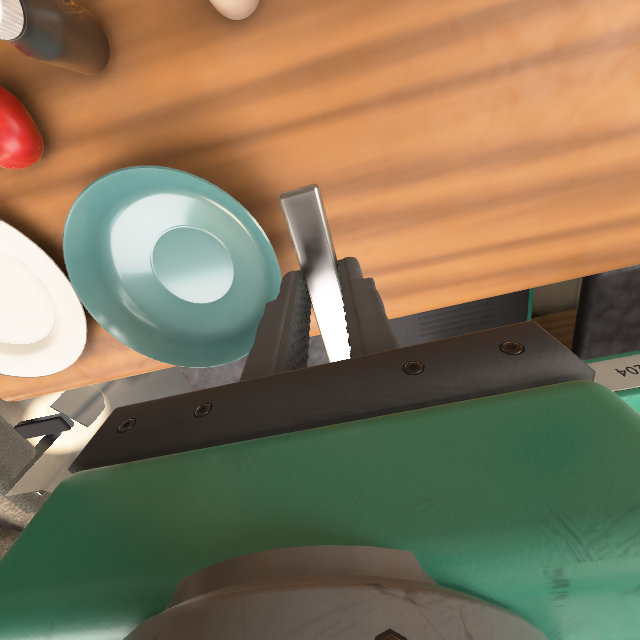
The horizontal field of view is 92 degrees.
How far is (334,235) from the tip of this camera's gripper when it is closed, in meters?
0.179

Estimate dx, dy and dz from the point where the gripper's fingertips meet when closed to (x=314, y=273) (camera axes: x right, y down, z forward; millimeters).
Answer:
(-5, -5, -7)

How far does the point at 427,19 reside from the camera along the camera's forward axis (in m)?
0.258

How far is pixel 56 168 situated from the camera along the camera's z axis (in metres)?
0.317

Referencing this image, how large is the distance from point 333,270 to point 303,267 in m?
0.017

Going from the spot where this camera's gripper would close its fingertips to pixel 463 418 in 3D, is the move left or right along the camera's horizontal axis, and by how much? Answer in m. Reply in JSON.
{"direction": "right", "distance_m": 0.022}

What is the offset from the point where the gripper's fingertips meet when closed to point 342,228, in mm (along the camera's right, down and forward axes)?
(23, -80, 159)

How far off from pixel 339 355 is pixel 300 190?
0.105 m

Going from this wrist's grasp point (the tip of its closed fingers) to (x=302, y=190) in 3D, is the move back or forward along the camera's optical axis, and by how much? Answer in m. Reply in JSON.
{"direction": "back", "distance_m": 0.028}

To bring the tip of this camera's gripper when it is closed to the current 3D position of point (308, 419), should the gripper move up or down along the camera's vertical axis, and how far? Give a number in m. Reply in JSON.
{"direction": "down", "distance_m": 0.043}

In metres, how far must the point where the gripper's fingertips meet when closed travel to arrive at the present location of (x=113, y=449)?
0.135

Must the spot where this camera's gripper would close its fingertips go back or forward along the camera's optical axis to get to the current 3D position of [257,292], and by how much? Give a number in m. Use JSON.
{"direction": "forward", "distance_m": 0.180}

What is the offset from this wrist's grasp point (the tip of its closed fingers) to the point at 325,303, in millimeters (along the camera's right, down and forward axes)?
(1, 12, 3)

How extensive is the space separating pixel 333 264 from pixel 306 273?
16 millimetres

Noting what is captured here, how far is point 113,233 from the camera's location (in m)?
0.330

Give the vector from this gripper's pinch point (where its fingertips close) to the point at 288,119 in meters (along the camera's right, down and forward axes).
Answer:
(-0.032, -0.169, 0.109)

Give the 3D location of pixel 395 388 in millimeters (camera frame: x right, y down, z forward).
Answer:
(16, 14, 64)

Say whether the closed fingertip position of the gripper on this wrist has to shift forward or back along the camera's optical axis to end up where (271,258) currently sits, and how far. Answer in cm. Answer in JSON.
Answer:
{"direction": "forward", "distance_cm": 12.9}

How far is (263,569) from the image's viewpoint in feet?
0.121

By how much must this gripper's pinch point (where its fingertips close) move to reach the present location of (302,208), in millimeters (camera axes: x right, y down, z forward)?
(-11, -36, -24)
